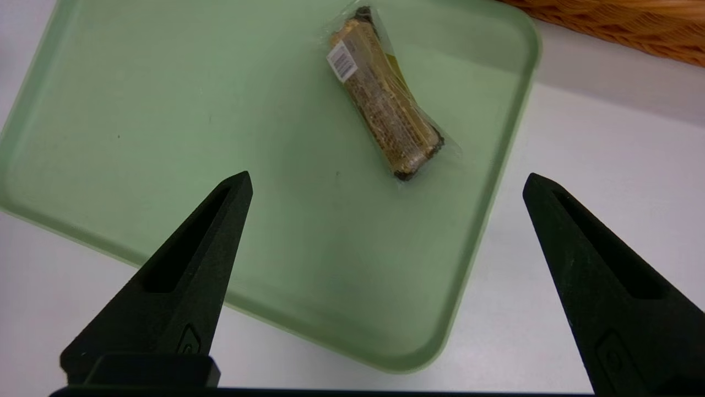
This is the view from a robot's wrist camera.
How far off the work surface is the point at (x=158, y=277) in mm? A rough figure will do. ~188 mm
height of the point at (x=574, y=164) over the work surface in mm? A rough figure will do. ~0 mm
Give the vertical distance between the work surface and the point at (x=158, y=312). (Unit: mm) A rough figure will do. ~197 mm
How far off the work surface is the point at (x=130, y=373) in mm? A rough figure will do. ~210 mm
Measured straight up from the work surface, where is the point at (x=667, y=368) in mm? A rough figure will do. ~192 mm
